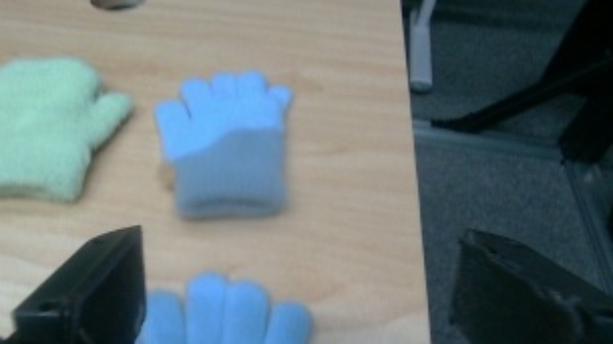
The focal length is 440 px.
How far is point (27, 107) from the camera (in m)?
0.257
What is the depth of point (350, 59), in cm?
33.6
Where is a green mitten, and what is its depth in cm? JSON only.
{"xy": [53, 113], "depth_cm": 25.3}
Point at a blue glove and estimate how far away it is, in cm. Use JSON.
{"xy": [222, 127], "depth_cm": 26.4}
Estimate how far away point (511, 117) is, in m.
1.151
